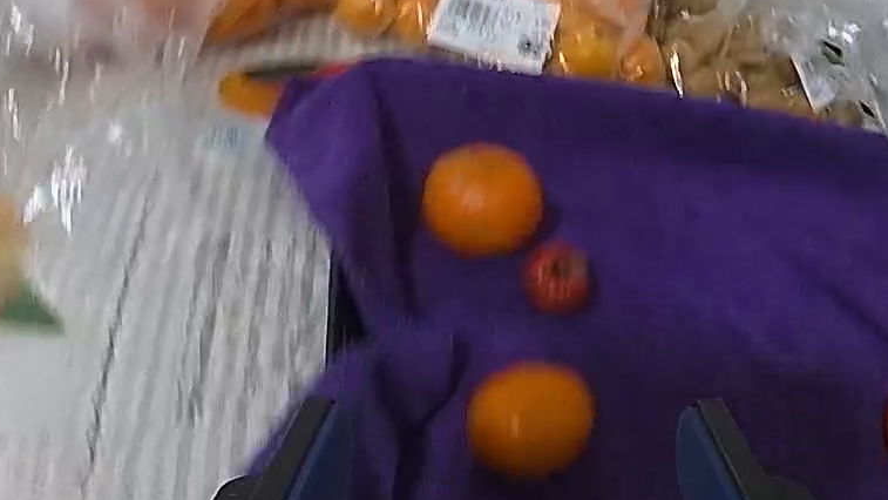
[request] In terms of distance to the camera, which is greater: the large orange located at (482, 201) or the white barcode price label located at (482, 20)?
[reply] The white barcode price label.
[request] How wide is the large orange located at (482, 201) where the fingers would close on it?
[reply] 0.04 metres.
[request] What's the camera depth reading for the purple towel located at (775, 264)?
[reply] 0.29 metres.
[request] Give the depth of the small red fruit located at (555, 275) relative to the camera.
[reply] 0.24 metres.
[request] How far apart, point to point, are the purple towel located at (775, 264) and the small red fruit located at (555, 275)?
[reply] 0.11 metres.
